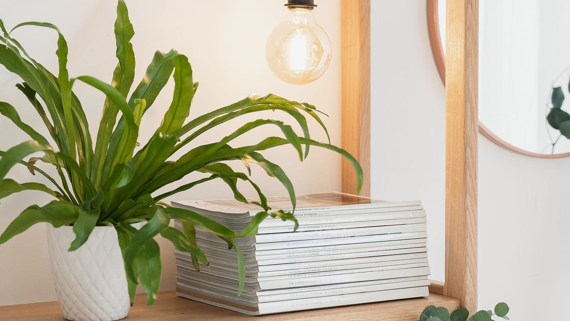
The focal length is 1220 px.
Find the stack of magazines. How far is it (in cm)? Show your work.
Location: (309, 254)
Edges: (176, 265), (425, 246)
Apparent size = sqrt((425 - 176)^2 + (265 - 246)^2) = 250 px
Physical size: about 36.1 cm
Depth = focal length * physical size / apparent size = 1220 * 36.1 / 250 = 176.2 cm
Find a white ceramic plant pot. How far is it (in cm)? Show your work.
Location: (88, 275)
Edges: (67, 226), (109, 320)
Apparent size = sqrt((109 - 67)^2 + (320 - 226)^2) = 103 px
Physical size: about 14.0 cm
Depth = focal length * physical size / apparent size = 1220 * 14.0 / 103 = 165.8 cm
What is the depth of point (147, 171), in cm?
165.7
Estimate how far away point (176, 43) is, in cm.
197.2
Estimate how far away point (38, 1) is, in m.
1.88
